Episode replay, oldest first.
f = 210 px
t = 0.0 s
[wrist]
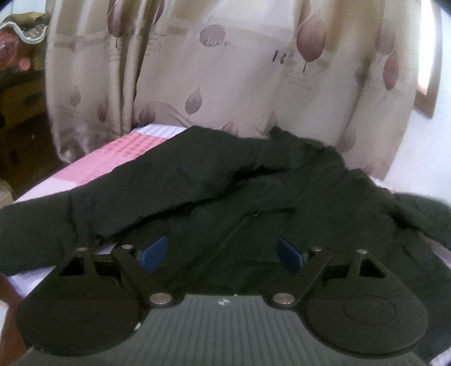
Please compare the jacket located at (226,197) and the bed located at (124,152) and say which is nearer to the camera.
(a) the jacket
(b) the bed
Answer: (a)
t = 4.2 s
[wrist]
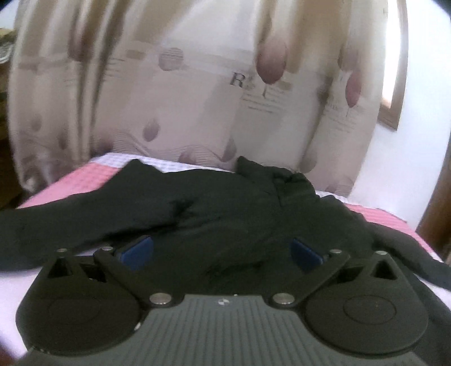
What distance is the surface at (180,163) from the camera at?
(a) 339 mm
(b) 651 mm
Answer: (b)
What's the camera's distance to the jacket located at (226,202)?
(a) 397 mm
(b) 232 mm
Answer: (a)
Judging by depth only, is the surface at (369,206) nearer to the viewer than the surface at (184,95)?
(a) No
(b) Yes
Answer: (a)
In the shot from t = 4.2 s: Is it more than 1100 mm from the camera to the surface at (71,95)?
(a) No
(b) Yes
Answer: (a)
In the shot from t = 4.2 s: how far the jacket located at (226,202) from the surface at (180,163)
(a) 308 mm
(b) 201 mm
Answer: (a)
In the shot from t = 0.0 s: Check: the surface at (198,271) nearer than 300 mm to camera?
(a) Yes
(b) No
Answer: (a)
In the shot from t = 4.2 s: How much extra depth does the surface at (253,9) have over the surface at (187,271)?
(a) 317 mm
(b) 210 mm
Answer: (b)
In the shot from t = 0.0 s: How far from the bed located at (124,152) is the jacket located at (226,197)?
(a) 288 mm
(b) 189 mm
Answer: (a)
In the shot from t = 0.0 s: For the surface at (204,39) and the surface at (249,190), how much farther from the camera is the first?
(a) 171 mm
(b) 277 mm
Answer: (a)
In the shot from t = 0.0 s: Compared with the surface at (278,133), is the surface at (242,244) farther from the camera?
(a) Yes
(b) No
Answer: (b)
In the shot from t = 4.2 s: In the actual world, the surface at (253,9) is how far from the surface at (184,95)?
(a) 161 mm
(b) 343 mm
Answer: (b)
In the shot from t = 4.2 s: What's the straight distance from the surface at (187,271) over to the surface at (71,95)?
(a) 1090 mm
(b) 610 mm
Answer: (b)
